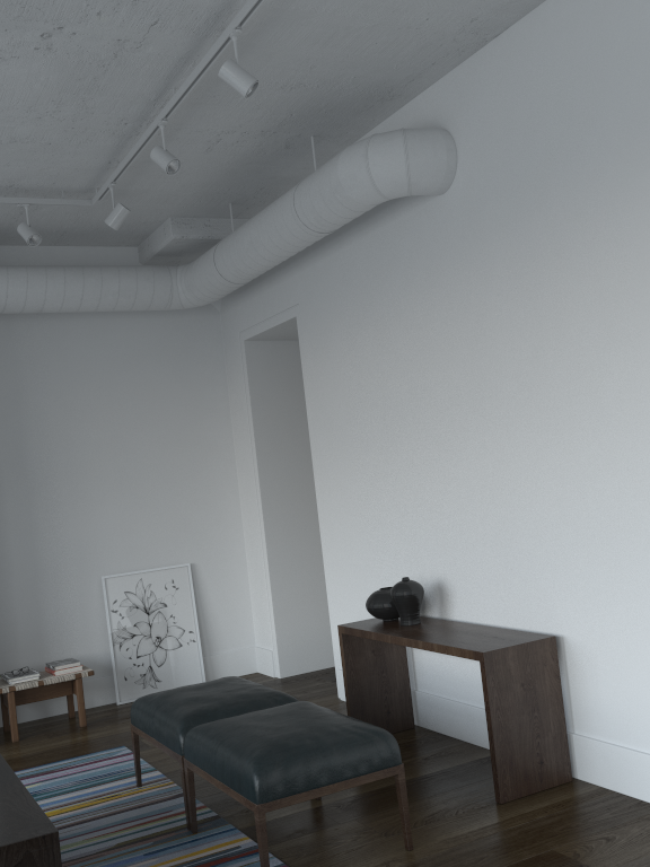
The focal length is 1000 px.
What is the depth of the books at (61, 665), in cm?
651.3
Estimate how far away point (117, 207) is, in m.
5.496
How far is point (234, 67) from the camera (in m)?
3.803
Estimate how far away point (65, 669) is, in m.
6.490
